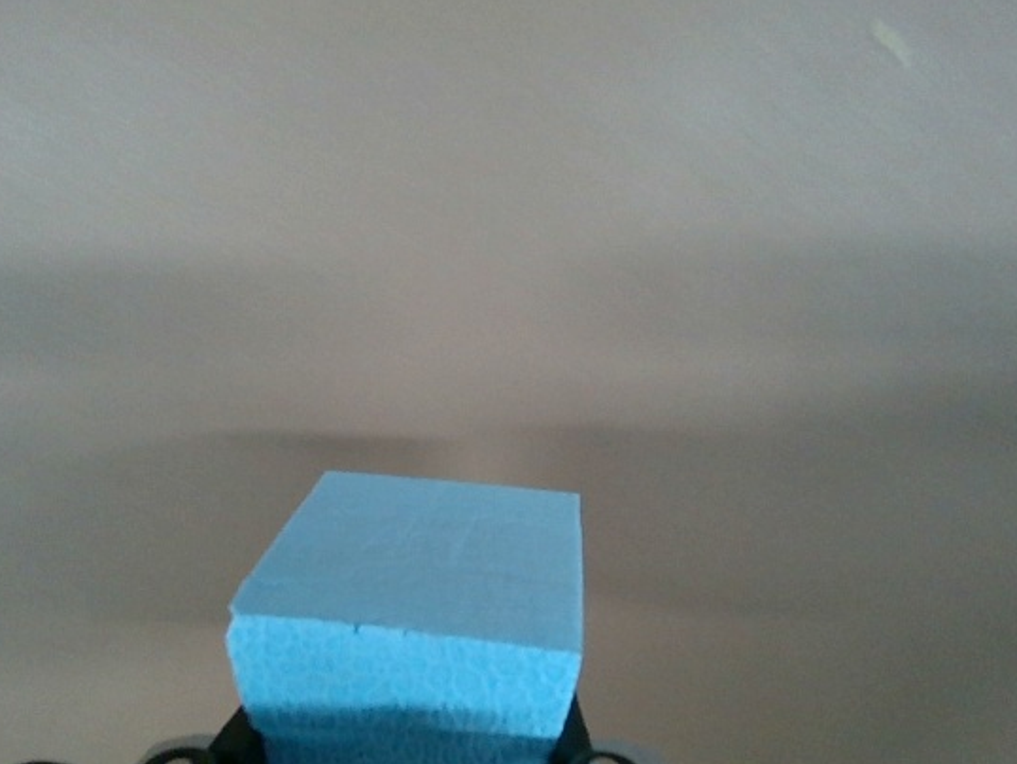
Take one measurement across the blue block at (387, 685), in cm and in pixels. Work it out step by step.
Real size ~ 5.6 cm
Endpoints: (235, 672), (569, 701)
Size in pixels = sqrt((569 - 235)**2 + (701 - 672)**2) = 335 px
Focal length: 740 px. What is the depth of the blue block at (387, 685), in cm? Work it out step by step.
Distance = focal length * real size / size in pixels = 740 * 5.6 / 335 = 12.4 cm
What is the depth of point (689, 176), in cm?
20.9
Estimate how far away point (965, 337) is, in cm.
22.1
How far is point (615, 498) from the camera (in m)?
0.240
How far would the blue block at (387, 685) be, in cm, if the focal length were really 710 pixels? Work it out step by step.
Distance = focal length * real size / size in pixels = 710 * 5.6 / 335 = 11.9 cm
